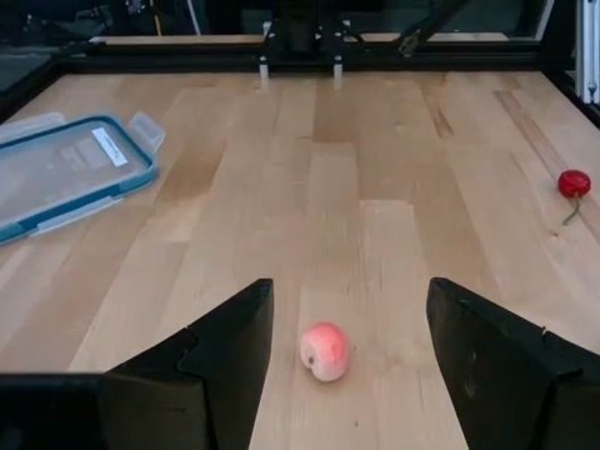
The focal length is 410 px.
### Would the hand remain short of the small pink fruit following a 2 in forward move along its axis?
yes

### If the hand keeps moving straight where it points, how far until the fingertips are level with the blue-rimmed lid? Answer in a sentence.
Along the tool axis, the blue-rimmed lid sits beyond the tool tip by 11 in.

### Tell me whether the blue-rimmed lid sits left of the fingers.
yes

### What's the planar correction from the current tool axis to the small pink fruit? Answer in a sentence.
Getting the TCP in line with the small pink fruit takes 0 in to the left and 3 in down.

